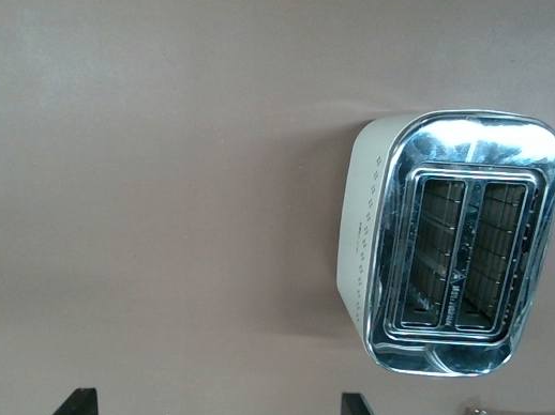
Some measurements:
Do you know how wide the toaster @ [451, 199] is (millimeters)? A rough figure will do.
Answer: Best guess: 206 millimetres.
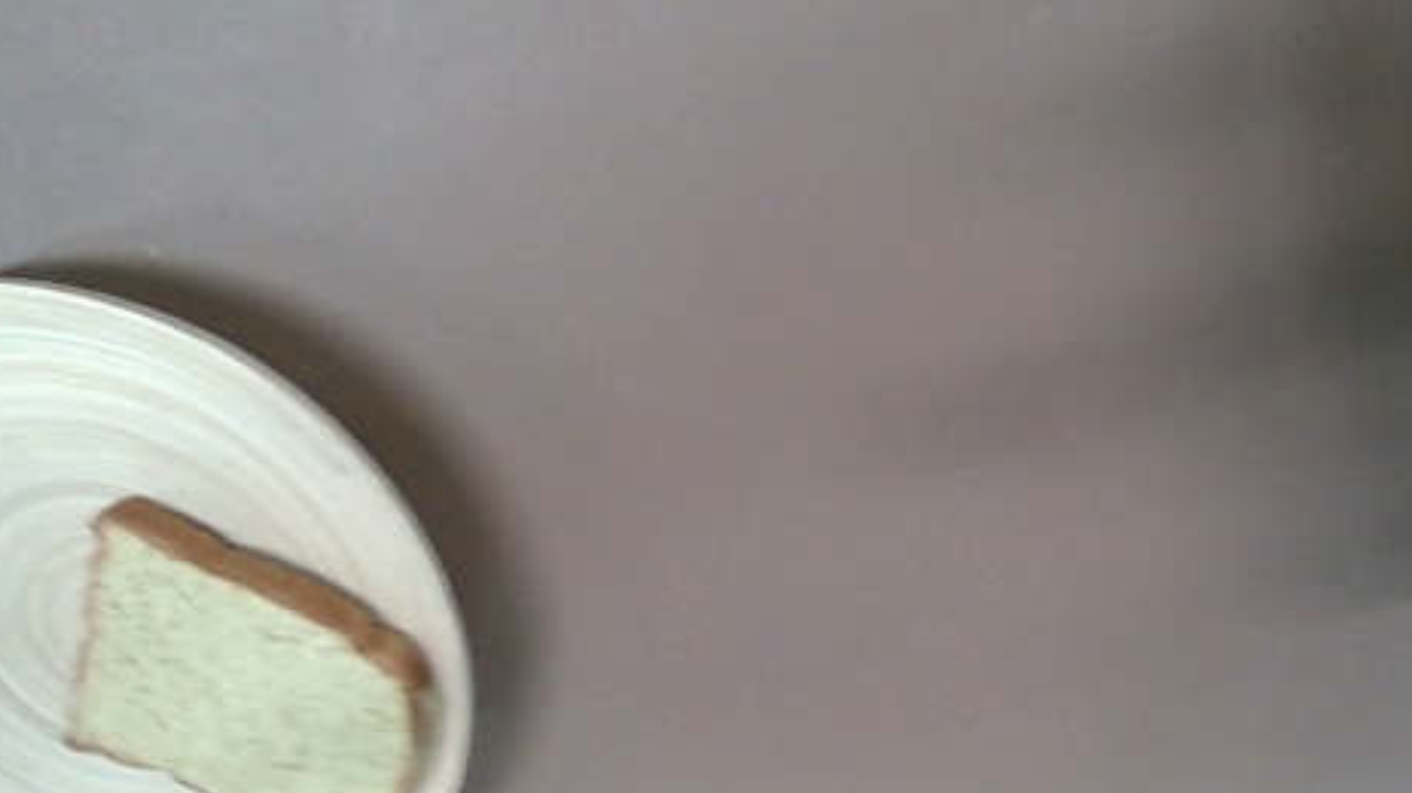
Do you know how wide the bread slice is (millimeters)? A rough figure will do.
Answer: Best guess: 143 millimetres.
